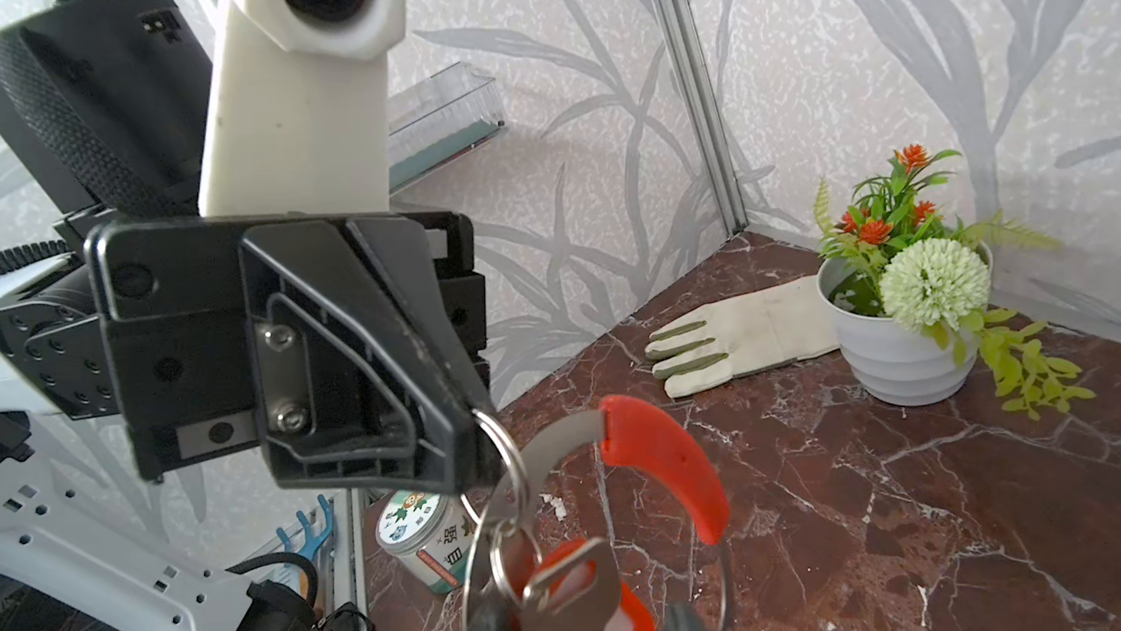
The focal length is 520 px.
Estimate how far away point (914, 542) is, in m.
0.40
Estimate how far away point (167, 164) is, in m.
0.17
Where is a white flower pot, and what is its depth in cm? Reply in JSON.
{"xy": [907, 372], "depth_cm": 44.9}
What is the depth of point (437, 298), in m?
0.12
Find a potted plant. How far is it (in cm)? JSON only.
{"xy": [907, 265], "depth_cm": 37.4}
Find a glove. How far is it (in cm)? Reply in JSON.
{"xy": [748, 333], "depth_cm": 63.8}
